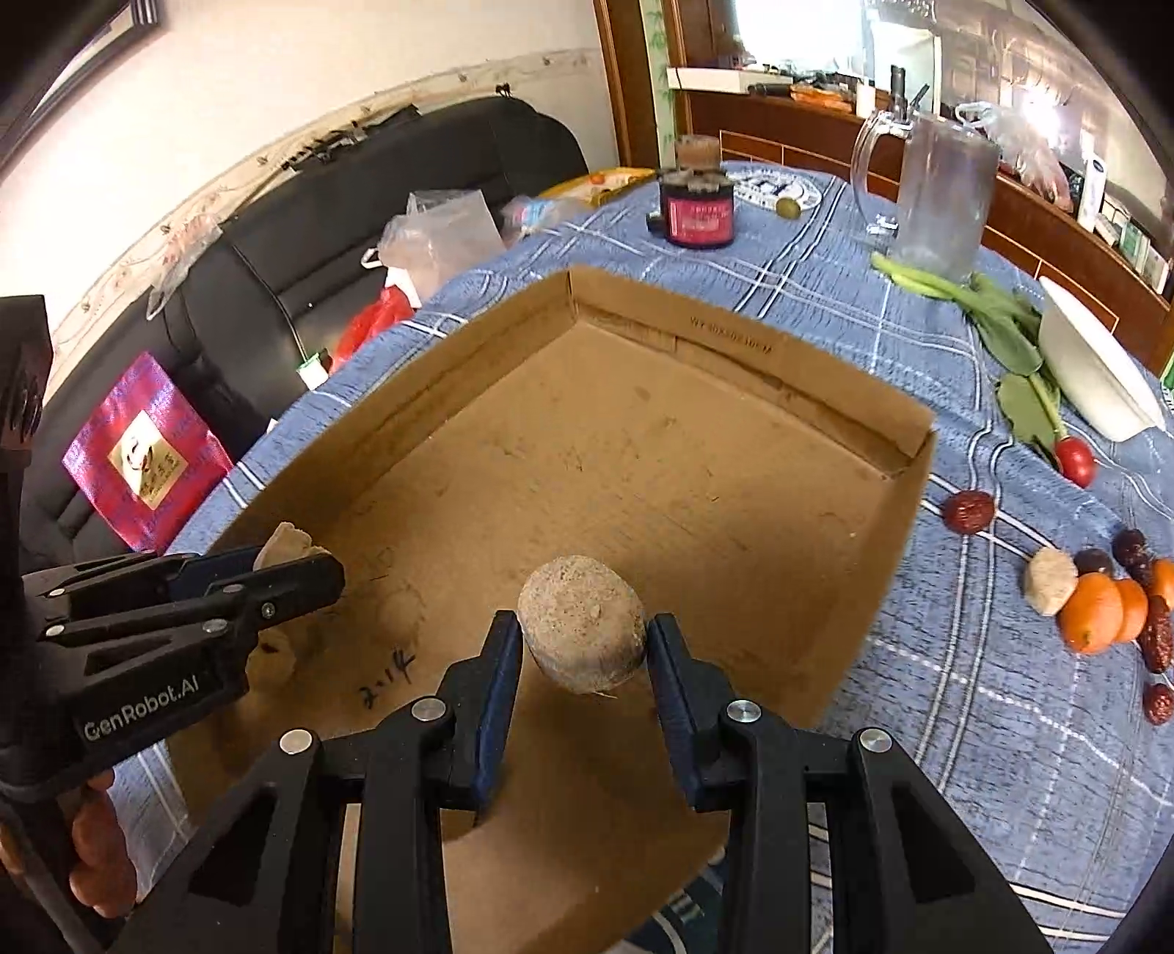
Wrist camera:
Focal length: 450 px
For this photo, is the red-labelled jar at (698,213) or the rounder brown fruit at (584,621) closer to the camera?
rounder brown fruit
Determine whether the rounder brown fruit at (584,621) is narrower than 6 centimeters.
yes
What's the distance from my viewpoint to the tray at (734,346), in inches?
7.4
